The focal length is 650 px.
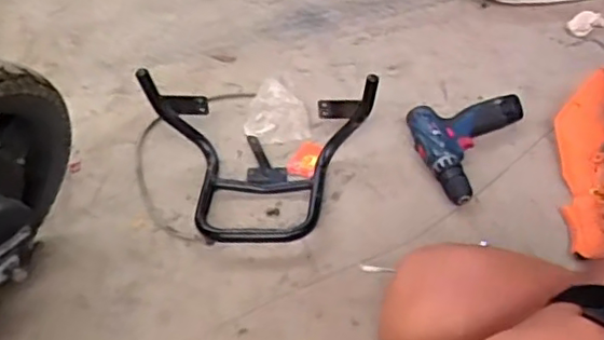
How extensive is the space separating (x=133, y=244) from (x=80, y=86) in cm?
35.5

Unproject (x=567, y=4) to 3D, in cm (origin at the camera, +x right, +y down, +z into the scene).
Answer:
(53.7, -33.5, 124.5)

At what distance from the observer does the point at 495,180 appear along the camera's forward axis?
964 millimetres

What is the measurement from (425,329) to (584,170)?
28.21 inches

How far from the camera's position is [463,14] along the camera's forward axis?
49.47 inches

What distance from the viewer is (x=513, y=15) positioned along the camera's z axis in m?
1.247

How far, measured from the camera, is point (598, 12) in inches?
47.98

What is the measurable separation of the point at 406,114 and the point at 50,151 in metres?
0.541

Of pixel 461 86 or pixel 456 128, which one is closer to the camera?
pixel 456 128

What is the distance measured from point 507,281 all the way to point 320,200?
0.621 metres

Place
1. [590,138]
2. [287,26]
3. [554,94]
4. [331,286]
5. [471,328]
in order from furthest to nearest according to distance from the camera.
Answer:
[287,26]
[554,94]
[590,138]
[331,286]
[471,328]

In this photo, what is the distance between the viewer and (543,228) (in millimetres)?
897

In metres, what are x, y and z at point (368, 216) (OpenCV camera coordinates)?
(0.099, 0.068, 0.947)

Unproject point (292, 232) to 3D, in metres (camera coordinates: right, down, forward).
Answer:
(-0.009, 0.085, 0.900)

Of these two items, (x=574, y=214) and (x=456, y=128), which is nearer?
(x=574, y=214)

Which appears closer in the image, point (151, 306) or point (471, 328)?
point (471, 328)

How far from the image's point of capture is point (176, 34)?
1264mm

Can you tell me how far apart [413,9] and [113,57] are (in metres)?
0.564

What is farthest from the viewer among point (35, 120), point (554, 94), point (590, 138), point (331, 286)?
point (554, 94)

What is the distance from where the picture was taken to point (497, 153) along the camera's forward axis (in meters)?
1.014

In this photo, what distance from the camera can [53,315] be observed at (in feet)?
2.913

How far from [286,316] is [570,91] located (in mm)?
639

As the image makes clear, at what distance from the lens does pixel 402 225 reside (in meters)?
0.922
